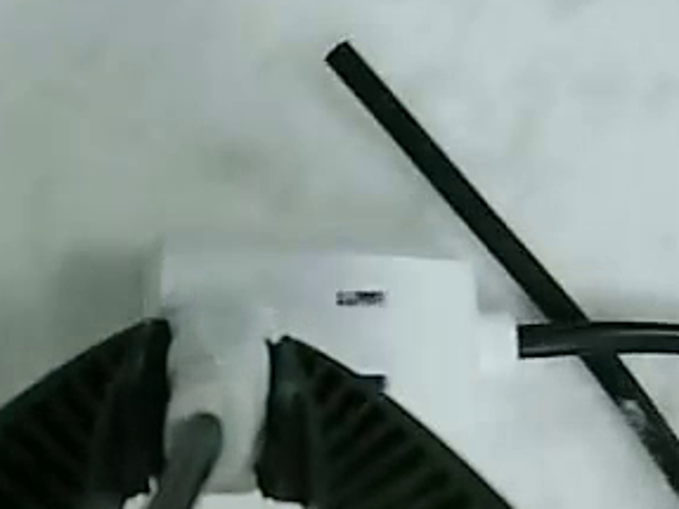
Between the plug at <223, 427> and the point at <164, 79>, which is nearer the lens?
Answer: The plug at <223, 427> is nearer.
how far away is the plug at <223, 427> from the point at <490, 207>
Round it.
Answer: Close to 8 cm.
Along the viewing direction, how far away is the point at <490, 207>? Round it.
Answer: It's about 18 cm away.
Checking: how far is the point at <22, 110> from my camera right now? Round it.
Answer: Approximately 18 cm.
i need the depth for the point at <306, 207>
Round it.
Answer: Roughly 18 cm from the viewpoint.
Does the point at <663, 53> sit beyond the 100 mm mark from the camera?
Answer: yes
